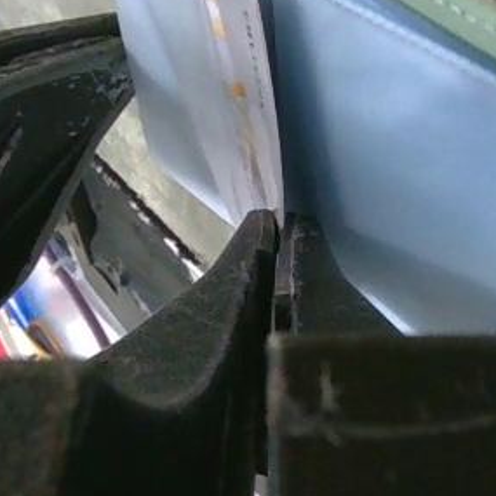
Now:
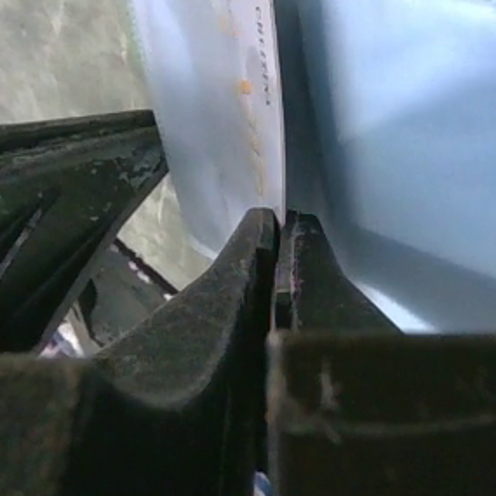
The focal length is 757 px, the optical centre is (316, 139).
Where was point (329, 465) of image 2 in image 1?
on the gripper
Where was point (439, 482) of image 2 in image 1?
on the gripper
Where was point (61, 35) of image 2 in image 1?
out of view
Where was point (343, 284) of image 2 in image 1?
on the gripper
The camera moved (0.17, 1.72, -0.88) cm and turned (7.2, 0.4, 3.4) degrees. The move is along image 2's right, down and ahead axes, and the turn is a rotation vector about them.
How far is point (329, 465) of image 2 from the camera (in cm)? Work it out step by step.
Match in image 1: it moves with the camera, so can't triangulate
Estimated depth ≈ 3.1 cm
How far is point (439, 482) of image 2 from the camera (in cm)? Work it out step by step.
Match in image 1: it moves with the camera, so can't triangulate
Estimated depth ≈ 3.1 cm
